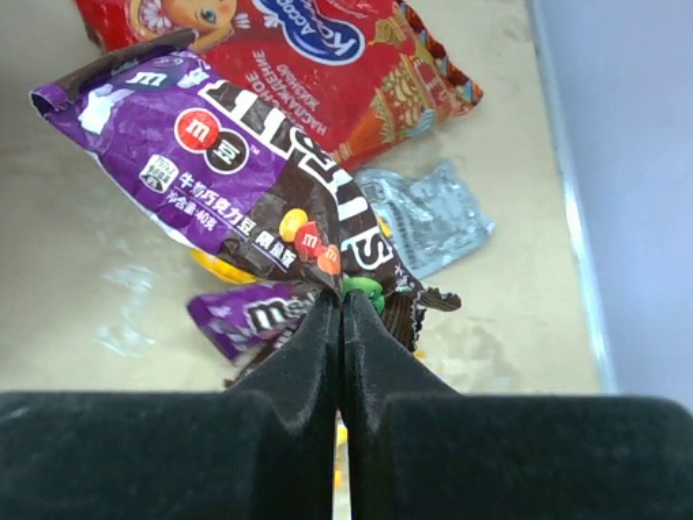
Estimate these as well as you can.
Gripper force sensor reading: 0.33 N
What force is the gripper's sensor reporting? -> 0.33 N
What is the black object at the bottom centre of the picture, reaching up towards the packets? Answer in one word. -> Gripper
Which sits further from the lens, the purple candy packet @ (x=217, y=149) or the small purple pack @ (x=244, y=312)? -> The small purple pack
When you look at this photo, can you tell me which of the two, the surface at (x=497, y=219) or the red cookie bag @ (x=311, y=33), is positioned farther away from the camera that took it? -> The surface at (x=497, y=219)
Given the pale blue wrapper @ (x=426, y=217) and the surface at (x=157, y=102), return the one farther from the camera. -> The pale blue wrapper @ (x=426, y=217)
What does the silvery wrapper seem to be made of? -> Thin plastic or foil
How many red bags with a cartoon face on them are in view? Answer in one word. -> One
